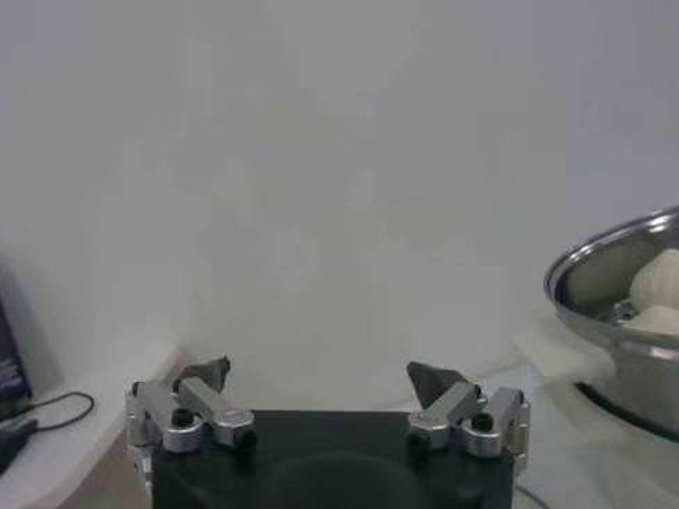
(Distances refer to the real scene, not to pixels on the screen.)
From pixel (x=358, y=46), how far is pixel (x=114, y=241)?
approx. 464 millimeters
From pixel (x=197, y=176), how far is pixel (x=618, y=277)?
approx. 542 millimeters
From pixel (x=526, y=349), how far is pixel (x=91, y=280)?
approx. 632 millimeters
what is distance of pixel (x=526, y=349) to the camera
approx. 376 millimeters
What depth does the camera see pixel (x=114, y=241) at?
approx. 683 millimeters
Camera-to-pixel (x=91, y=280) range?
approx. 695 millimeters
